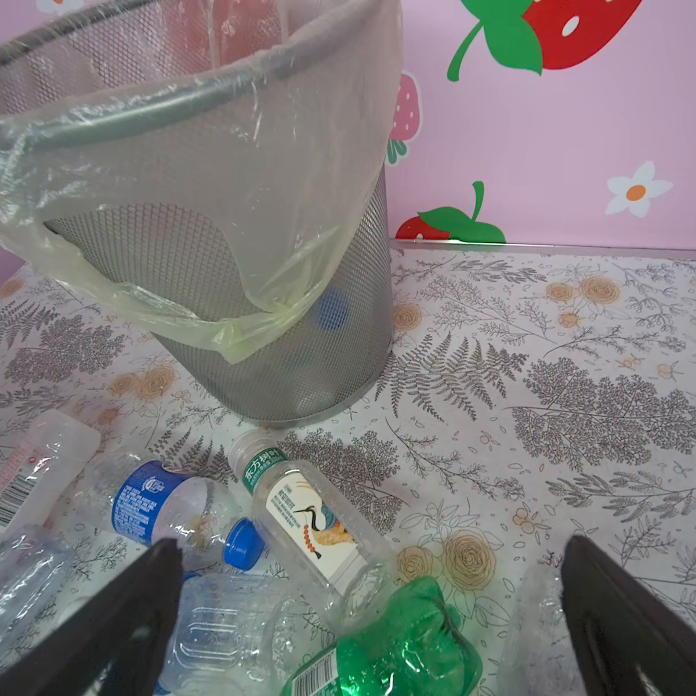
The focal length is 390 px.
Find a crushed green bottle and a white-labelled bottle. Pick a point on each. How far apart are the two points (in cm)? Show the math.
Crushed green bottle: pixel (407, 656), depth ≈ 21.2 cm
White-labelled bottle: pixel (326, 544), depth ≈ 25.1 cm
Gap across the image ≈ 6.2 cm
Depth gap = 25.1 − 21.2 = 3.9 cm
Total distance = √(gap across the image² + depth gap²) = √(6.2² + 3.9²) = 7.3 cm
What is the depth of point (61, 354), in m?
0.494
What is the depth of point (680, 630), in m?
0.065
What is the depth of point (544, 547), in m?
0.291
